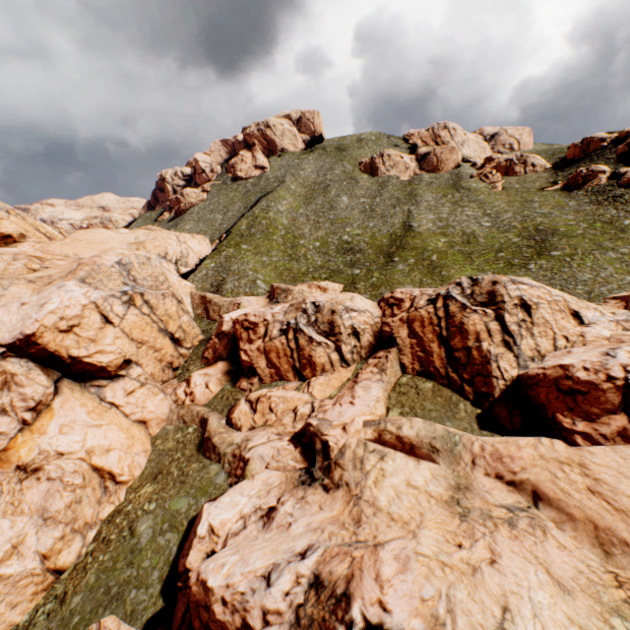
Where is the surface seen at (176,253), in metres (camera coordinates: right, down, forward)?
(-25.33, -11.27, 57.69)

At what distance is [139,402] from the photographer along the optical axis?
3353cm

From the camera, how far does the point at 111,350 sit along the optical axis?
1289 inches

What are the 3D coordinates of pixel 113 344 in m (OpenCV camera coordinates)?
(-21.17, 3.05, 33.12)

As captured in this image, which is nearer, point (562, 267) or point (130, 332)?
point (130, 332)

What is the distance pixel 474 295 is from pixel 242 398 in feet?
83.9

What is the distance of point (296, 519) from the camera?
18984 mm

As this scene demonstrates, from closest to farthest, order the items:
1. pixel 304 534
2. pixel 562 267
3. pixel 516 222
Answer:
pixel 304 534
pixel 562 267
pixel 516 222

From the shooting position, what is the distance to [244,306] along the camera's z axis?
46.6 metres

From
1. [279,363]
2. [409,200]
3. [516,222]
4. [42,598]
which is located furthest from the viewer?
[409,200]

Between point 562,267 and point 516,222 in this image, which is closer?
point 562,267

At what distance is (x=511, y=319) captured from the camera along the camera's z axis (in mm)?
27531

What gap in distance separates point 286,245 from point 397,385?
41.8 meters

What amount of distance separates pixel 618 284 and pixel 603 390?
2023cm

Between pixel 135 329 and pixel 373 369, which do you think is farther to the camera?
pixel 135 329

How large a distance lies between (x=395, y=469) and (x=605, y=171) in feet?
209

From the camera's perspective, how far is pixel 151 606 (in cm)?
1923

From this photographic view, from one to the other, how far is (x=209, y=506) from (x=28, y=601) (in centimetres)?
1317

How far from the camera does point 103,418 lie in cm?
3038

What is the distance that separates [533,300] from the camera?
92.8 ft

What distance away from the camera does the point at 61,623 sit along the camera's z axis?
19.9 meters

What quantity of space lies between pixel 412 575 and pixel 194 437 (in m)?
24.0

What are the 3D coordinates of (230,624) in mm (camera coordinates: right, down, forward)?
(-3791, 13944, 14188)
